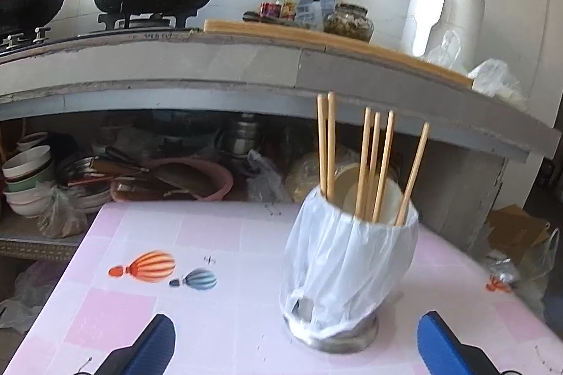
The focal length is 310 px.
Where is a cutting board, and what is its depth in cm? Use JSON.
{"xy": [310, 38], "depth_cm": 36.6}
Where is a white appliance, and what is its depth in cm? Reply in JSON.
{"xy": [446, 3], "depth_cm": 56.7}
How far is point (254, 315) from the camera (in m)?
0.360
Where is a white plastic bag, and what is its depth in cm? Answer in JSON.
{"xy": [344, 263], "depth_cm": 25.7}
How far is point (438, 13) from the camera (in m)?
0.574
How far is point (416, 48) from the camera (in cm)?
64.9
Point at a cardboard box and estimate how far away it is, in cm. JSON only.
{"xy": [517, 231], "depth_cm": 95.3}
